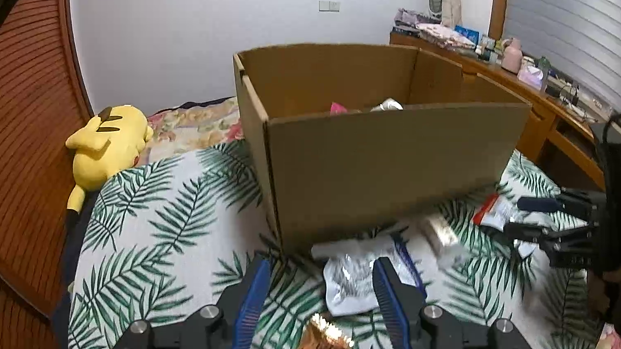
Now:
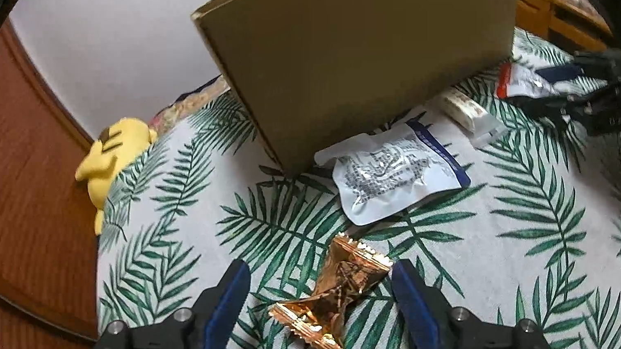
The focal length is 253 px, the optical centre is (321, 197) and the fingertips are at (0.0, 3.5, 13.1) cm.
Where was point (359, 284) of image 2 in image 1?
out of view
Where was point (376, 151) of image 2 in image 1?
[361, 258]
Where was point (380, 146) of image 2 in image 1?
[364, 253]
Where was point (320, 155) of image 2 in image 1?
[317, 249]
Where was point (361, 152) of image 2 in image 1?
[349, 256]
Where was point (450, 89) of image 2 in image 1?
[436, 211]
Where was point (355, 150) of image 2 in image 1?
[344, 253]
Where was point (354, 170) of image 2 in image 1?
[341, 271]
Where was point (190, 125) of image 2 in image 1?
[199, 161]
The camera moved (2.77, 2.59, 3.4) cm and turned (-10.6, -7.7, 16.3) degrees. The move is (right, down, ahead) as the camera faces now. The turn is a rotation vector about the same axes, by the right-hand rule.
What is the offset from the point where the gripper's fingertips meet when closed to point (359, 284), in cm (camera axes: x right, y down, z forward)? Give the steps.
Same point in image 1: out of view, so can't triangulate
Estimated depth ≈ 11.3 cm
Right of the camera ≈ 1.8 cm
Down from the camera ≈ 4.1 cm
From the fingertips = (right, down, depth) - fingertips = (1.8, 4.1, 11.3) - (0.0, 3.5, 13.1) = (1.8, 0.6, -1.8) cm
Is that point where the fingertips would close? yes
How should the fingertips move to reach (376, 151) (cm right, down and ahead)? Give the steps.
Same point in image 1: (361, 258)
Lens distortion: too large to triangulate
Estimated depth ≈ 14.3 cm
Right of the camera = (x - centre x) · depth / focal length = (376 - 321) · 14.3 / 253 = 3.1 cm
Down from the camera = (y - centre y) · depth / focal length = (151 - 197) · 14.3 / 253 = -2.6 cm
From the fingertips = (right, down, depth) - fingertips = (3.1, -2.6, 14.3) - (0.0, 3.5, 13.1) = (3.1, -6.1, 1.2) cm
Is that point where the fingertips would close? no
